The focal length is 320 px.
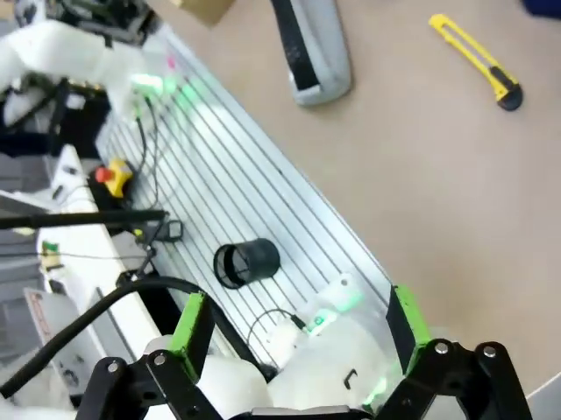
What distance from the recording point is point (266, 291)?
2.017 feet

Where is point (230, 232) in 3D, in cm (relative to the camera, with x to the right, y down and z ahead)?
(-10.5, 3.3, 66.0)

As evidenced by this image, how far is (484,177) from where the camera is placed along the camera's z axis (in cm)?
29.7

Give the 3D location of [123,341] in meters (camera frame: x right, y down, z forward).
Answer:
(-0.413, 0.330, 0.726)

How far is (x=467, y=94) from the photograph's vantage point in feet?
0.979

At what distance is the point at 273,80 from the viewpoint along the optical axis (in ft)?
1.400

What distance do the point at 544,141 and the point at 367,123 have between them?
8.48 inches

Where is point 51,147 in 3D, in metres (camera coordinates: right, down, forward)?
(-1.636, -0.494, 1.832)

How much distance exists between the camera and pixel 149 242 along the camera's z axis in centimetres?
65.3

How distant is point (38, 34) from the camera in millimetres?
424

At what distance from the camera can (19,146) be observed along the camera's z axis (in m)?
2.116

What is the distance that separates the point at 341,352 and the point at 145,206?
0.632 m

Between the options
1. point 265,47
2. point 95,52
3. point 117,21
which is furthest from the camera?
point 117,21

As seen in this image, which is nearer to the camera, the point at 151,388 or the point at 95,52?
the point at 151,388

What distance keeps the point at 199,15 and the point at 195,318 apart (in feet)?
1.663

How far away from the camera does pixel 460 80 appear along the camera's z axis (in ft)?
0.988

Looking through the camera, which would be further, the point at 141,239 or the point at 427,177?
the point at 141,239

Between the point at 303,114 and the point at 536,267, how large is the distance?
13.56 inches

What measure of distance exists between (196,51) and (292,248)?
1.318 ft

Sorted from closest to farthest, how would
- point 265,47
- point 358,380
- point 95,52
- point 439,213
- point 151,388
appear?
point 151,388 < point 439,213 < point 358,380 < point 265,47 < point 95,52

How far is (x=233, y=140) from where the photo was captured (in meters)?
0.651

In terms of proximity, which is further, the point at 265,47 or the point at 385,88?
the point at 265,47

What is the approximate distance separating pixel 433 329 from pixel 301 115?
31.6cm
